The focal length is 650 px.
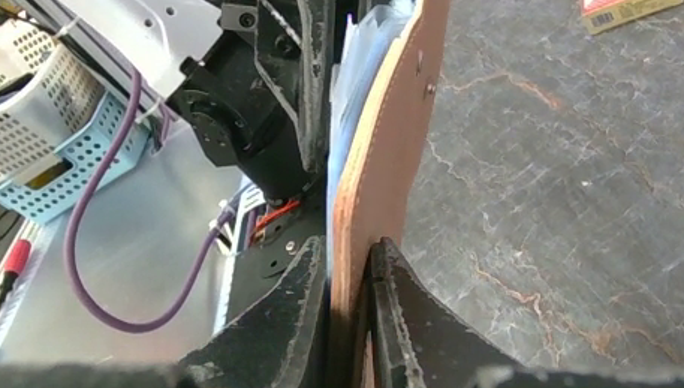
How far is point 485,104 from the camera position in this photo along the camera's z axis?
1.619 feet

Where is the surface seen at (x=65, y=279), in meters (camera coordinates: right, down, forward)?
(-0.314, 0.096, 0.742)

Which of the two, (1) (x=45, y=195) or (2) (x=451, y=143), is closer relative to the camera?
(2) (x=451, y=143)

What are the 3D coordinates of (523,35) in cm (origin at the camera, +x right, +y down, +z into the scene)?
(14.9, -13.0, 52.4)

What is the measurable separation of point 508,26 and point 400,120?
1.458 feet

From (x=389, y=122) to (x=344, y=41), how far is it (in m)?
0.055

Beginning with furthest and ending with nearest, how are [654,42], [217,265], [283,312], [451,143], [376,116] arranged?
[217,265]
[451,143]
[654,42]
[376,116]
[283,312]

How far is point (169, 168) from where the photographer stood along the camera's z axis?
0.778 metres

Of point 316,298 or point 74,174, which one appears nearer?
point 316,298

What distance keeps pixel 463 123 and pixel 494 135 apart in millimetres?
37

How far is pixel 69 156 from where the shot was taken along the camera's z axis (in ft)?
2.667

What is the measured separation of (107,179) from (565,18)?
61.3 cm

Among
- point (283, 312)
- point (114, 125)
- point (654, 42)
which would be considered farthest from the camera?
point (114, 125)

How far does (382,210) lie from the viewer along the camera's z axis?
0.136 meters

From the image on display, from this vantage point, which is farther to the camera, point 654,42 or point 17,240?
point 17,240

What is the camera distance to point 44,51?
94.7cm

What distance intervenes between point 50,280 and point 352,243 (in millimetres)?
740

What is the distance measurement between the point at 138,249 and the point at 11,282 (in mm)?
252

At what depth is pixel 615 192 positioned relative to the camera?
1.189ft

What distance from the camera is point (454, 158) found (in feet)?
1.544

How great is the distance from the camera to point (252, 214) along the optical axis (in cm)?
58.2

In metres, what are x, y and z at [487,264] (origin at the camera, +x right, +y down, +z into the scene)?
(0.087, 0.042, 0.386)

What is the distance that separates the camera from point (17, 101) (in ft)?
2.427
